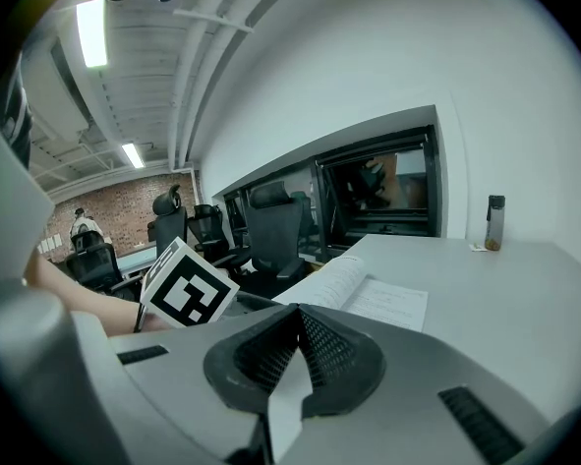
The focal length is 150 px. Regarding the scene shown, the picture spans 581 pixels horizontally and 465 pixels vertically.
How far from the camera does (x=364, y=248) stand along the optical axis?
591mm

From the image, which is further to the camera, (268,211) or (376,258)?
(268,211)

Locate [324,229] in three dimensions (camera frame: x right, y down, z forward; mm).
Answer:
(321, -27, 1359)

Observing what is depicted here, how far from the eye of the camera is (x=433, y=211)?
68.6cm

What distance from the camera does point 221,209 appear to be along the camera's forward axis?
9.991 feet

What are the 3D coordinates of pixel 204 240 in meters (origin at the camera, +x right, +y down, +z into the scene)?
(-1.091, 0.099, 1.758)

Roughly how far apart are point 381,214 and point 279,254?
119.6 centimetres

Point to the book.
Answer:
(359,289)

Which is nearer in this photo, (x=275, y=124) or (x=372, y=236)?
(x=372, y=236)

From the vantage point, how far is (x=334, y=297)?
30.5 centimetres

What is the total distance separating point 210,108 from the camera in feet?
5.705

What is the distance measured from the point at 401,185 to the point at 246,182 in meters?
1.959

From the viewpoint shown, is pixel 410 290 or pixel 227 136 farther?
pixel 227 136

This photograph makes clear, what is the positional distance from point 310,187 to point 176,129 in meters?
2.194

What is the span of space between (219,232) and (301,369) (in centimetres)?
205.5

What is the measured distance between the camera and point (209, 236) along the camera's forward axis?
1.831m

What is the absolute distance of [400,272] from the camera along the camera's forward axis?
1.166ft

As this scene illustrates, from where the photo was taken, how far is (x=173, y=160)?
8.667 ft
